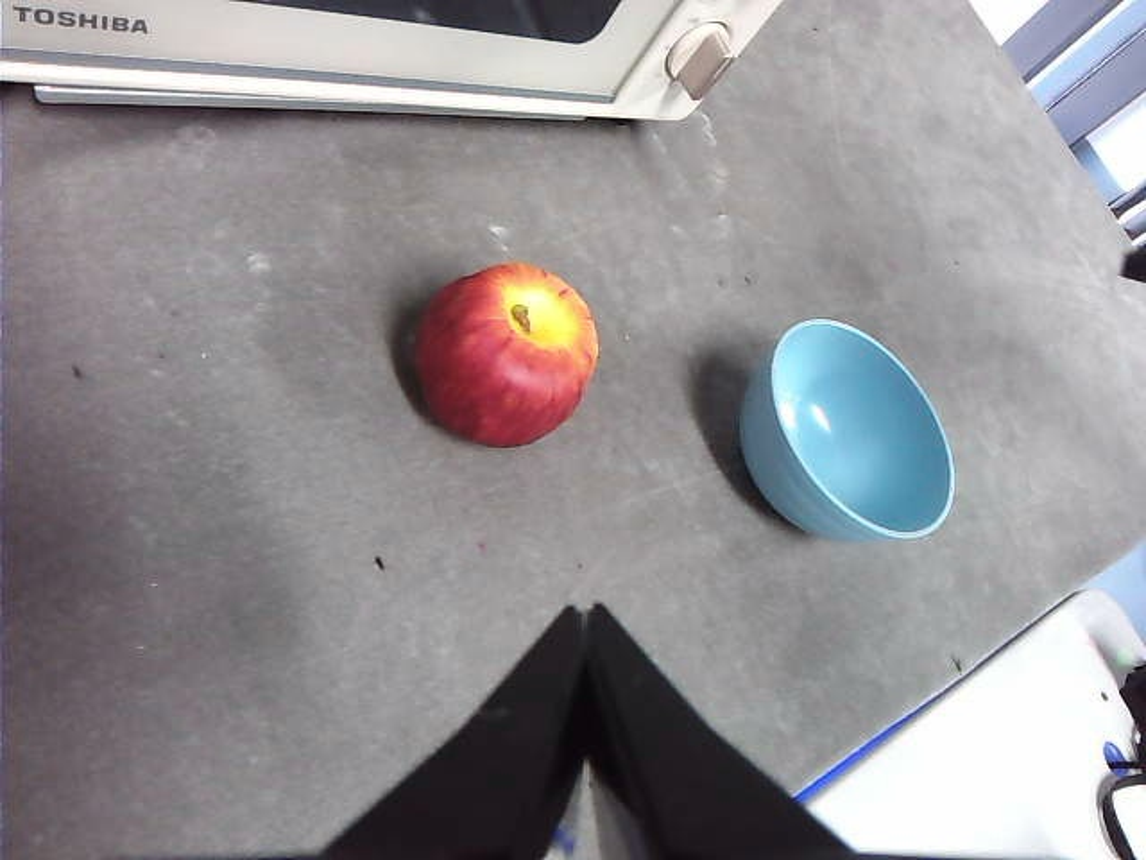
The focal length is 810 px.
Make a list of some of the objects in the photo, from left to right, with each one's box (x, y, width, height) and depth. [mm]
- white toaster oven: [0, 0, 781, 120]; 438 mm
- red apple: [415, 262, 183, 184]; 310 mm
- blue bowl: [740, 319, 214, 222]; 476 mm

